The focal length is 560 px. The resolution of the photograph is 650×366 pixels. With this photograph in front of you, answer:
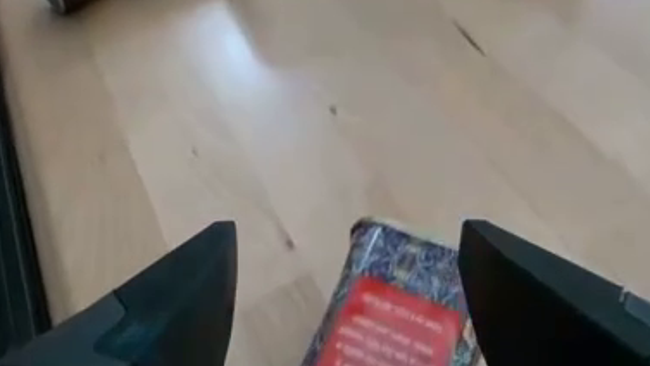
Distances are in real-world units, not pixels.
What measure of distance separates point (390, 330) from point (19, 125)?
0.775 feet

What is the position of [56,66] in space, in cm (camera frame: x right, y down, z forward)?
(-15.3, -6.6, 30.7)

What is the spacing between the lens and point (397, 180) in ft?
0.812

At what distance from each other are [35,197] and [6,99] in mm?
77

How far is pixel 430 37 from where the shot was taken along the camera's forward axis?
303 millimetres

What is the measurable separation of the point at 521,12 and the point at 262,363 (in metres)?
0.234

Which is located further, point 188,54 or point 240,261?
point 188,54

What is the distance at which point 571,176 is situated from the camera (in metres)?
0.243

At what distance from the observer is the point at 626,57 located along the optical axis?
0.935 ft

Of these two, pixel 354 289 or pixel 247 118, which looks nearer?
pixel 354 289

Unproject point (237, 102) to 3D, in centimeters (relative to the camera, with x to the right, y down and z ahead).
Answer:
(-4.5, -4.1, 28.2)

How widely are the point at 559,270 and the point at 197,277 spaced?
2.11 inches

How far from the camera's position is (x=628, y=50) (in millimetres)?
288

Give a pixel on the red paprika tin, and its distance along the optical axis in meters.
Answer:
(369, 358), 0.132 meters

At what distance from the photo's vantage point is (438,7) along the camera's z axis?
31.7cm

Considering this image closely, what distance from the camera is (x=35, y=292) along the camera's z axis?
8.75 inches

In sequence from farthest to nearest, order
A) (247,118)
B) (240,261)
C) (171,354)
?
(247,118) → (240,261) → (171,354)

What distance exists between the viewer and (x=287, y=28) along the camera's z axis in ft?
1.031
